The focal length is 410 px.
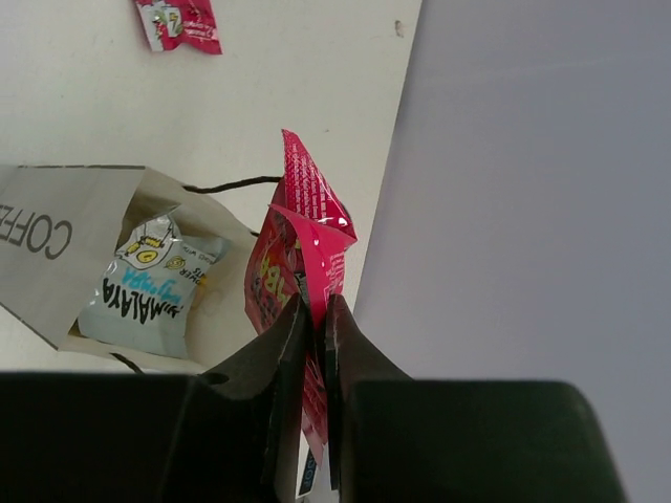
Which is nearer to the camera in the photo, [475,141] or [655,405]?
[655,405]

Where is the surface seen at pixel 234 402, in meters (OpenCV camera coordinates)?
(-0.012, 0.018, 0.049)

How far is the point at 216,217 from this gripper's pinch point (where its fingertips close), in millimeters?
139

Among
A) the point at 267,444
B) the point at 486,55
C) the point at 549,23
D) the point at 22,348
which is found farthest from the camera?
the point at 486,55

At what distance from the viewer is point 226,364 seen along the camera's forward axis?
84 millimetres

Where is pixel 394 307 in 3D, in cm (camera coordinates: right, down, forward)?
(10.0, 8.5, 70.1)

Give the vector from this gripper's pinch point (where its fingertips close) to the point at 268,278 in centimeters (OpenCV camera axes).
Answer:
(-1.9, -0.9, 0.7)

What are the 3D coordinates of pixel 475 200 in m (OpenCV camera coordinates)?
(0.221, -0.090, 0.648)

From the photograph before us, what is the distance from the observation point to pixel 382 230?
74.4cm

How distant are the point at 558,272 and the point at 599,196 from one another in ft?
0.38

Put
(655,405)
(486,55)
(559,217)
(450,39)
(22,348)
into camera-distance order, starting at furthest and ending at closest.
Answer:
(450,39) → (486,55) → (559,217) → (655,405) → (22,348)

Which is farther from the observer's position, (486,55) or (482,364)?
(486,55)

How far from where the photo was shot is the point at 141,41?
1.299 feet

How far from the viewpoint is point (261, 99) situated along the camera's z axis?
0.52 metres

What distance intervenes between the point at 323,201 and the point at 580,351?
0.52 meters

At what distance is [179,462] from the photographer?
0.129ft

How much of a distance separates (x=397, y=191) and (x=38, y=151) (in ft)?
1.76

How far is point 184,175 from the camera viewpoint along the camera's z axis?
45.0 centimetres

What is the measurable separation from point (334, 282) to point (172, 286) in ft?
0.65

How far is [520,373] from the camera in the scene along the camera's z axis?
56.5 cm

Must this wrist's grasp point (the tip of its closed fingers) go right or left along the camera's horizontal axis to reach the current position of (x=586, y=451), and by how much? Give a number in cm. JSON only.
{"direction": "right", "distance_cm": 2.5}

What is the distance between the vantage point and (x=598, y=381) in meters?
0.51

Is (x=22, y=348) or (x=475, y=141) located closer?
(x=22, y=348)

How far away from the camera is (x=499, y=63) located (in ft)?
2.17

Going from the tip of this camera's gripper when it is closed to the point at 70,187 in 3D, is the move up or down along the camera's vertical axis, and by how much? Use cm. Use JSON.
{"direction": "up", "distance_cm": 5.9}

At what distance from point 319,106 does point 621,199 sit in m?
0.43

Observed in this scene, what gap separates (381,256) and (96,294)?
21.32 inches
